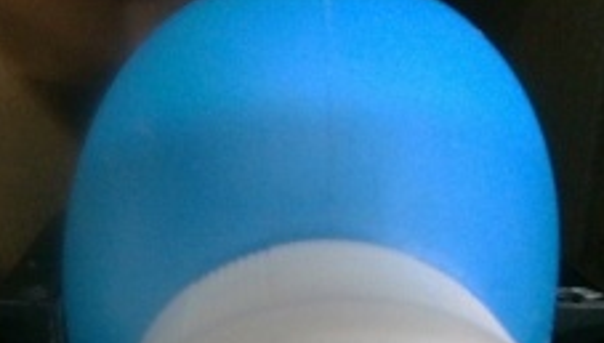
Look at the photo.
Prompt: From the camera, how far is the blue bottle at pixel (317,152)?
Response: 0.077 m

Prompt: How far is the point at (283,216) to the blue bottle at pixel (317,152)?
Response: 0.010 m

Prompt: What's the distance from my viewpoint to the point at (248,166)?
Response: 0.076 m

